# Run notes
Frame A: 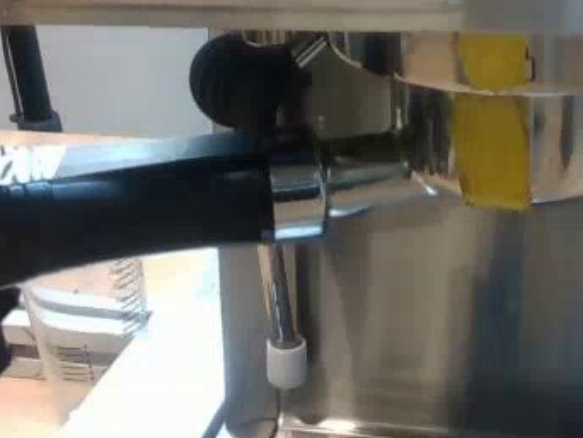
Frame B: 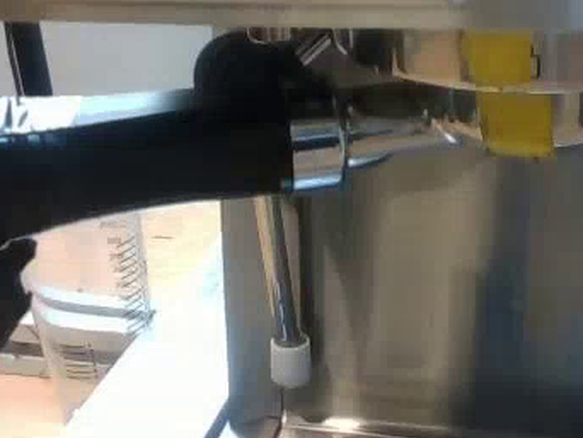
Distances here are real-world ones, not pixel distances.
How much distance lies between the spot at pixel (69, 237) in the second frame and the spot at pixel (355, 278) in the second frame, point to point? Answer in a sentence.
The straight-line distance between the spot at pixel (69, 237) in the second frame and the spot at pixel (355, 278) in the second frame is 12.4 cm.
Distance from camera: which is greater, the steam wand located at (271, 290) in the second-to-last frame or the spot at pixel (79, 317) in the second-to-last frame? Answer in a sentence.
Looking at the steam wand located at (271, 290) in the second-to-last frame and the spot at pixel (79, 317) in the second-to-last frame, the one further back is the spot at pixel (79, 317) in the second-to-last frame.
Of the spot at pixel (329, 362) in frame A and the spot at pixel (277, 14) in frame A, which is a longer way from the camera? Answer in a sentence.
Between the spot at pixel (277, 14) in frame A and the spot at pixel (329, 362) in frame A, the one that lies farther from the camera is the spot at pixel (329, 362) in frame A.
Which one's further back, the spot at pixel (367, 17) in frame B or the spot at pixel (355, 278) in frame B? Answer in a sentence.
Of the spot at pixel (367, 17) in frame B and the spot at pixel (355, 278) in frame B, the camera is farther from the spot at pixel (355, 278) in frame B.
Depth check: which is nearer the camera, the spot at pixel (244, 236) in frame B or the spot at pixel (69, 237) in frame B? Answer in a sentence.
In the depth comparison of the spot at pixel (244, 236) in frame B and the spot at pixel (69, 237) in frame B, the closer one is the spot at pixel (244, 236) in frame B.
